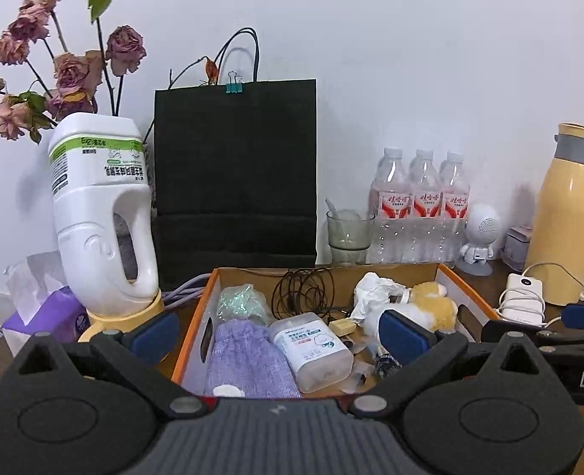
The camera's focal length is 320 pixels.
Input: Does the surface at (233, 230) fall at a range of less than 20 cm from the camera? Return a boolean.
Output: False
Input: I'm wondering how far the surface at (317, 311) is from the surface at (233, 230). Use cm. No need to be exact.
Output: approx 18 cm
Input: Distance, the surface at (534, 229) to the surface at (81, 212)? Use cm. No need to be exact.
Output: They're about 68 cm apart.
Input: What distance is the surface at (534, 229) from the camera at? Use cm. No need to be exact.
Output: I'd estimate 46 cm.
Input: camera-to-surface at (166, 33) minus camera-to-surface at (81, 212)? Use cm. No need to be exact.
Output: Around 21 cm, I think.
